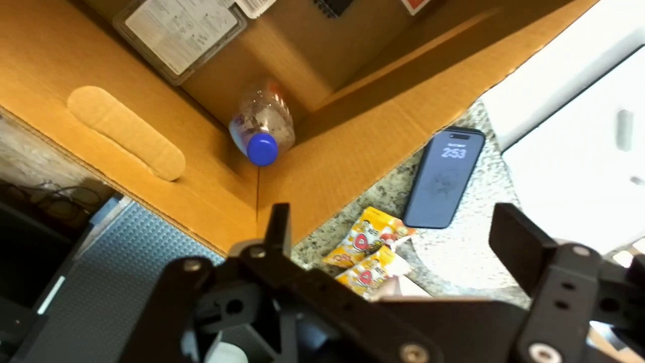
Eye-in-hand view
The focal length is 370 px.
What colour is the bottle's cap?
Blue
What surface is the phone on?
It is on a speckled, stone-like surface.
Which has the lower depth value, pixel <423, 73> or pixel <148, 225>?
Of the two, pixel <423, 73> and pixel <148, 225>, the one nearest the camera is pixel <423, 73>.
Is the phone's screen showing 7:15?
No, the phone's screen shows 2:53.
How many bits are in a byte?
Eight bits
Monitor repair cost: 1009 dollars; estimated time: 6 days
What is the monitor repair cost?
1009 dollars
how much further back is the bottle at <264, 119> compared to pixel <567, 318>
The extra depth of the bottle at <264, 119> over pixel <567, 318> is 31.1 cm.
